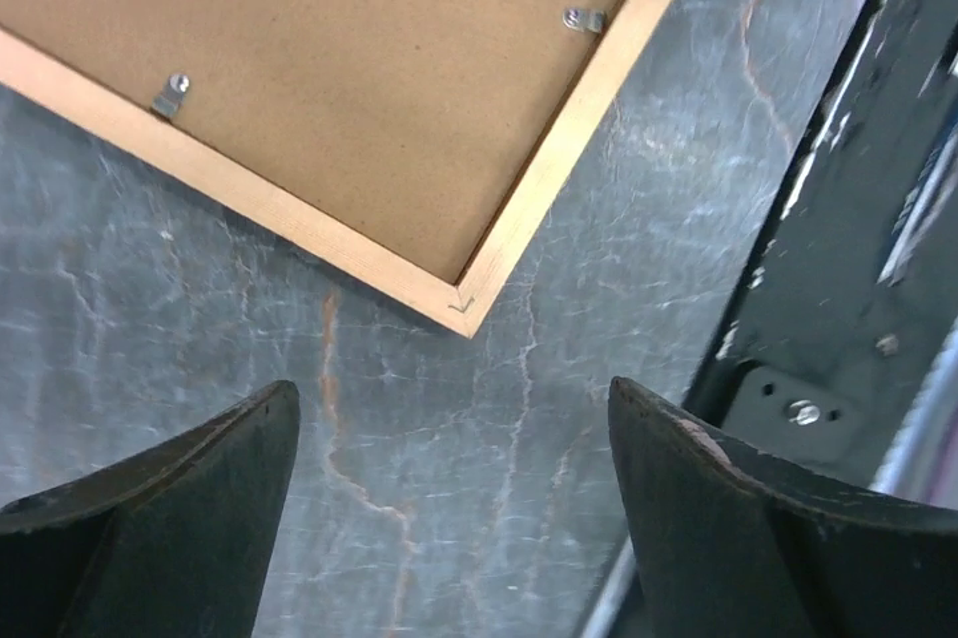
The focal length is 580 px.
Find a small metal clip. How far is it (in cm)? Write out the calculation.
Location: (165, 105)
Edge pixels: (161, 114), (182, 73)
Apparent span = sqrt((182 - 161)**2 + (114 - 73)**2) = 46 px
Real span ~ 1.6 cm
Distance = focal length * real span / apparent span = 580 * 1.6 / 46 = 20.2 cm
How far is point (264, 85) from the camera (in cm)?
19.8
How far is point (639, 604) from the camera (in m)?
0.279
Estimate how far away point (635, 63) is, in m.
0.231
